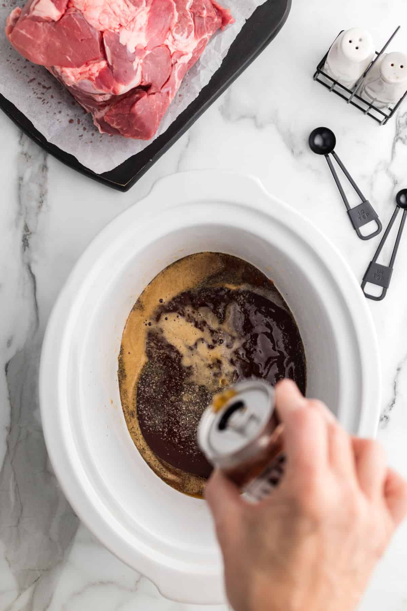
Verify: the silver soda can has smaller depth from the camera than the white salt shaker seen at (350, 57). Yes.
the can pull tab or the spot at (272, 171) nearer to camera can pull tab
how far away is the spot at (395, 218) from the camera in this shot
[centimetres] Number only. 79.7
Work out how far the spot at (79, 399) is from the camera's viewpoint. [centimetres] Number only. 64.0
Report the depth value at the spot at (173, 478). [centimetres] Number only. 75.7
How much distance lies between the can pull tab seen at (238, 419) and the silver soda can seen at (245, 437), point to point in centimetres? Number only. 1.4
